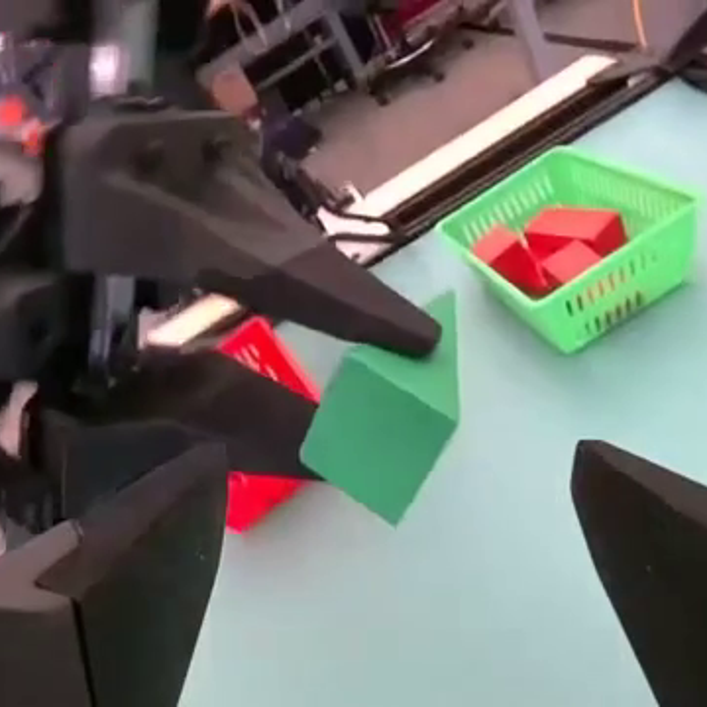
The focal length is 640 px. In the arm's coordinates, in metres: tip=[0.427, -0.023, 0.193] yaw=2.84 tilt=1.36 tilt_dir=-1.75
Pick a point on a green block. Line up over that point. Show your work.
Green block: at (385, 433)
Spot straight below the gripper: below the image
Offset right in the image ≈ -0.005 m
Offset up in the image ≈ 0.017 m
Image right, in the arm's axes = (cos(yaw), sin(yaw)) = (cos(2.84), sin(2.84)) = (-0.955, 0.297)
Image up, in the arm's axes = (-sin(yaw), cos(yaw)) = (-0.297, -0.955)
Move = offset right · image right + offset up · image up = -0.005 · (-0.955, 0.297) + 0.017 · (-0.297, -0.955) = (0.000, -0.018) m
Target = tip + move = (0.427, -0.023) + (0.000, -0.018) = (0.427, -0.041) m
Distance to move = √(0.000² + (-0.018)²) = 0.018 m
Lined up to begin with (within 0.02 m)? 0.018 < 0.02, so yes
